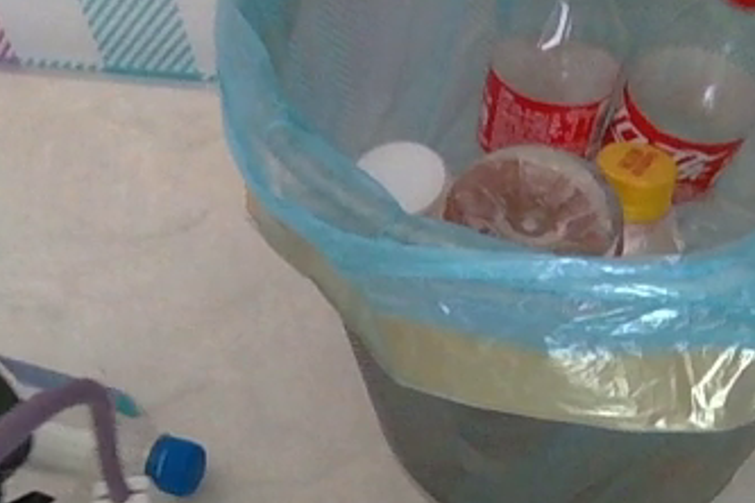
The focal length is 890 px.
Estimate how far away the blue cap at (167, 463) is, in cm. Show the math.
Physical size ≈ 3.1 cm
Edge pixels: (147, 458), (202, 473)
Apparent size = √((202 − 147)² + (473 − 458)²) = 57 px
Distance from the camera = focal length × physical size / apparent size = 890 × 3.1 / 57 = 48.4 cm
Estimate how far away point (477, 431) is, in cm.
35.7
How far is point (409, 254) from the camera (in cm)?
23.7
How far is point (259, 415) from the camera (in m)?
0.535
